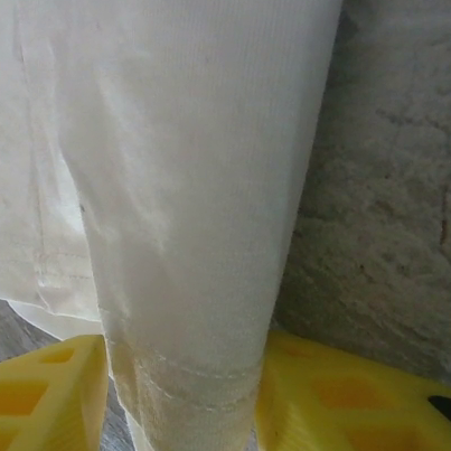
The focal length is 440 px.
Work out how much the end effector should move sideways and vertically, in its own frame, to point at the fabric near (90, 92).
1.8 cm left, 5.1 cm up
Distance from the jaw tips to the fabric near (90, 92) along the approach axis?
2.0 cm
